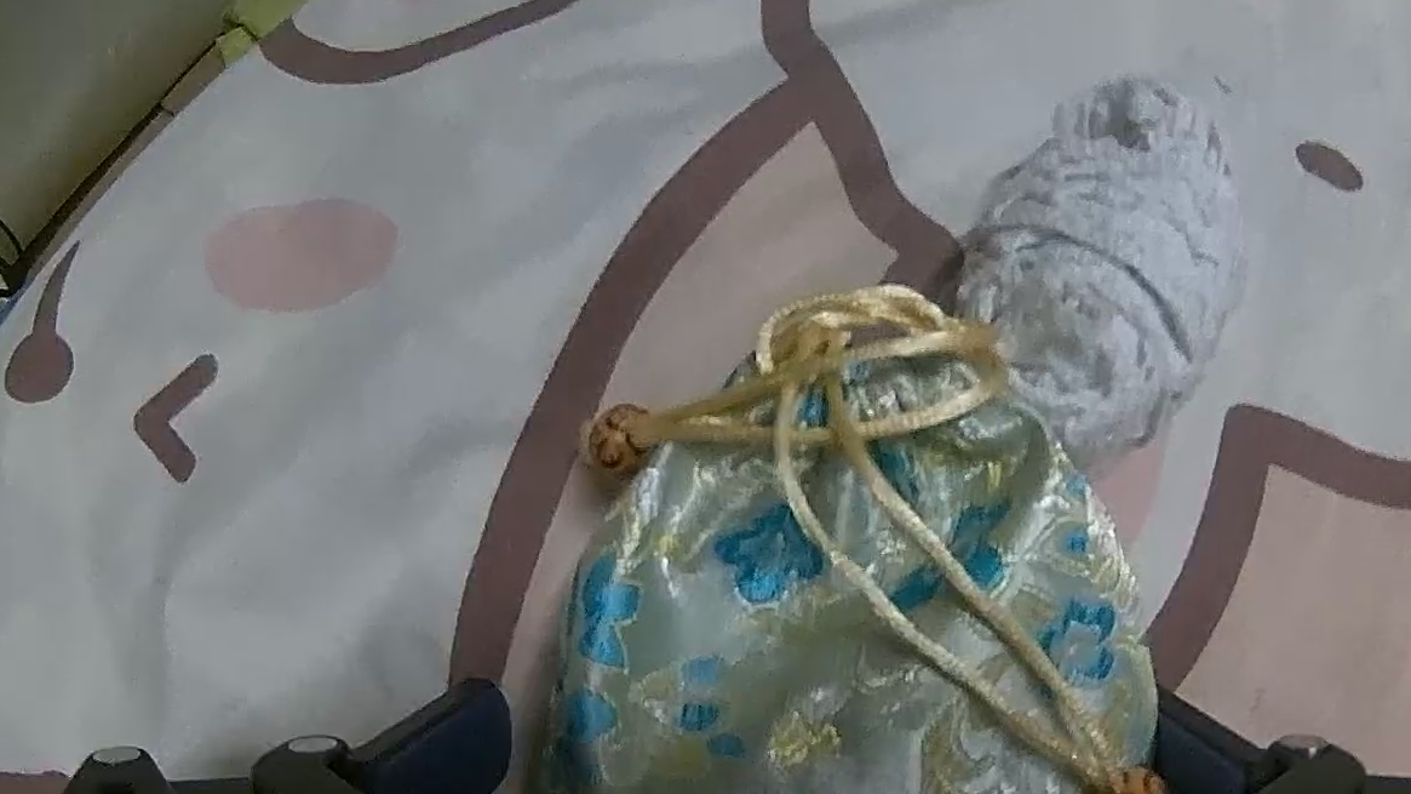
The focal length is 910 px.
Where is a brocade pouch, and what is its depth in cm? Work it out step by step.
Pixel: (848, 663)
Edge pixels: (566, 610), (1132, 613)
Span in the image = sqrt((1132 - 566)**2 + (613 - 610)**2) = 566 px
Real span ~ 7.9 cm
Distance from the camera = focal length * real span / span in the image = 910 * 7.9 / 566 = 12.7 cm
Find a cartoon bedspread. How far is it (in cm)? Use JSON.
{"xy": [388, 106], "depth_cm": 18.0}
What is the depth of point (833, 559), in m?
0.118
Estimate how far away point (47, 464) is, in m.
0.141
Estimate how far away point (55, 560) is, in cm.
13.7
